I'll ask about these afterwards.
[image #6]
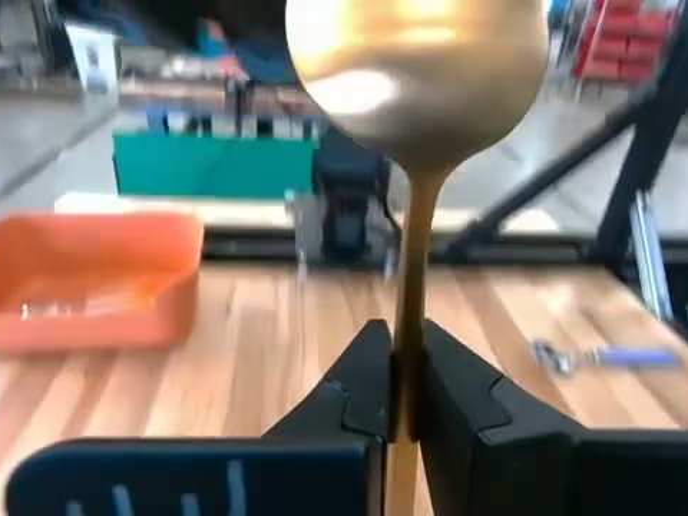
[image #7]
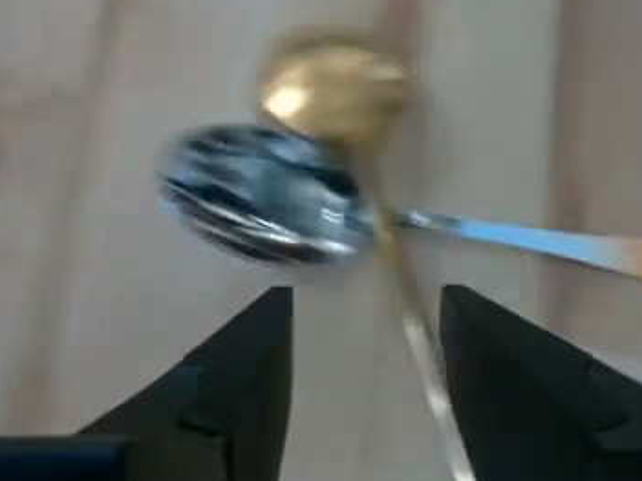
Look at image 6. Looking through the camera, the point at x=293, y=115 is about 1526 millimetres away.
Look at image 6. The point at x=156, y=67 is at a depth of 1752 millimetres.
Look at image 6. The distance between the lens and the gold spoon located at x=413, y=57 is 78 millimetres.
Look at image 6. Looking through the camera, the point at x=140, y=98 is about 1486 millimetres away.
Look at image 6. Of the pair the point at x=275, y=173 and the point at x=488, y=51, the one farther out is the point at x=275, y=173.
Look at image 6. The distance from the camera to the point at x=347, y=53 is 81 millimetres.
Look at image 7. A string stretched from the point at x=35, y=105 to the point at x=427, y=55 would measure 105 millimetres.
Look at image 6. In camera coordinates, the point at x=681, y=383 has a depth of 439 millimetres.
